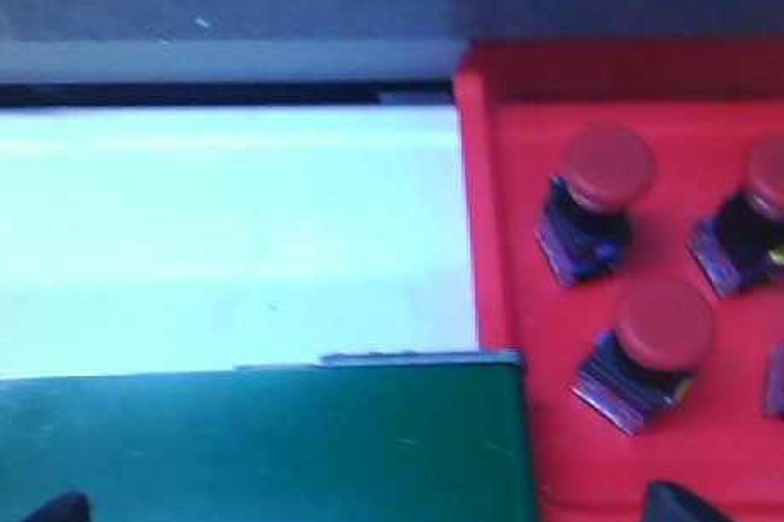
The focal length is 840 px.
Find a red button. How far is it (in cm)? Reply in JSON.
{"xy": [606, 160], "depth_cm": 34.5}
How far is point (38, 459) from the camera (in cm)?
30.6
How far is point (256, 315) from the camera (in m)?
0.41
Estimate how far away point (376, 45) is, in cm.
41.9
